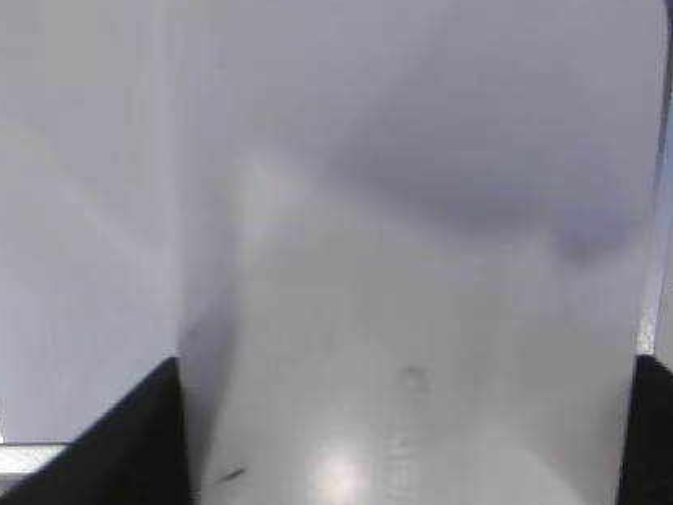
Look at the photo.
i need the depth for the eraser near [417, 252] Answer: Approximately 9.7 centimetres
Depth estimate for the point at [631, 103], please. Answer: Approximately 9.0 centimetres
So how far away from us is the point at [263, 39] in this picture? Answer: Approximately 9.0 centimetres
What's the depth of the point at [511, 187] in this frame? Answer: Approximately 9.4 centimetres
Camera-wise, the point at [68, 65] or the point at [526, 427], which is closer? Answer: The point at [526, 427]
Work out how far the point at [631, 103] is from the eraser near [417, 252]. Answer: Approximately 3.1 centimetres
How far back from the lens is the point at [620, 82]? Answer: Approximately 8.9 centimetres
